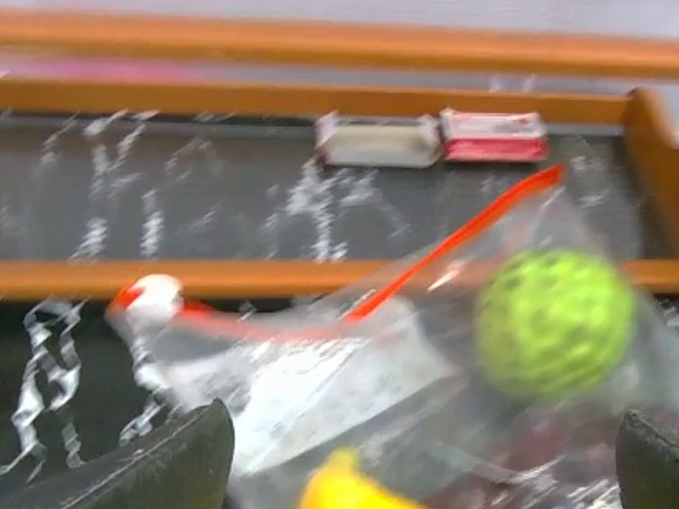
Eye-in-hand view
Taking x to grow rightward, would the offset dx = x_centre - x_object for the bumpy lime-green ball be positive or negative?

negative

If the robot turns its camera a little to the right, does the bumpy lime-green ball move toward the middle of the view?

yes

